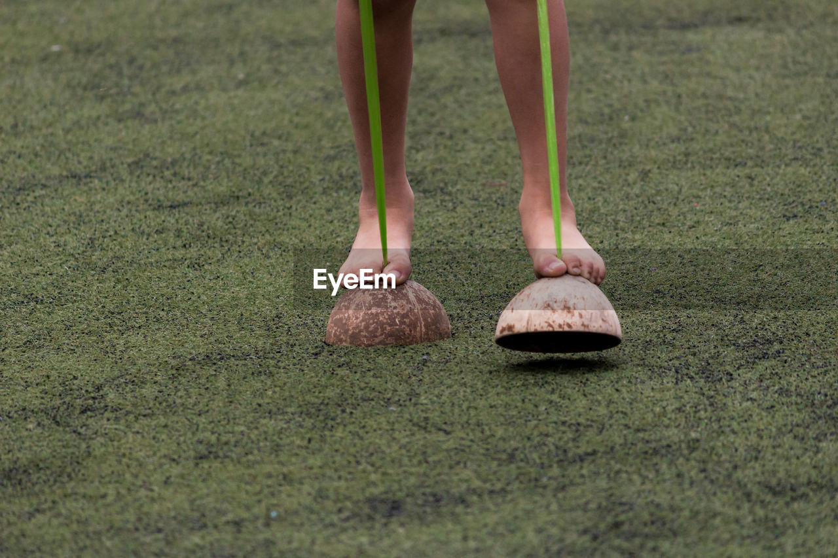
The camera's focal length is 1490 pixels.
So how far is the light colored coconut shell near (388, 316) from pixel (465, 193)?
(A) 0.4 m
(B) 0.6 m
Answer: B
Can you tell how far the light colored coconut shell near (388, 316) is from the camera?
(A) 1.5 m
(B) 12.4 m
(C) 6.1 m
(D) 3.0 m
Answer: A
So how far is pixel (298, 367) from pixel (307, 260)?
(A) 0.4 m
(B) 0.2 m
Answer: A
